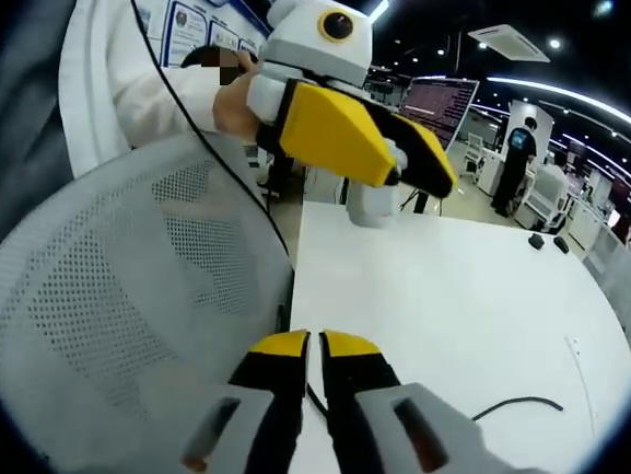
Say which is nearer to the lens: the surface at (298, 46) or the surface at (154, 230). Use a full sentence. Looking at the surface at (298, 46) and the surface at (154, 230), the camera sits closer to the surface at (298, 46).
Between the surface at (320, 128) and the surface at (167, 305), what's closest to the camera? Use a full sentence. Looking at the surface at (320, 128) and the surface at (167, 305), what sits nearer the lens is the surface at (320, 128).
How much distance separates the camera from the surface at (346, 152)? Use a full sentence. The range from the camera to the surface at (346, 152) is 2.5 inches.
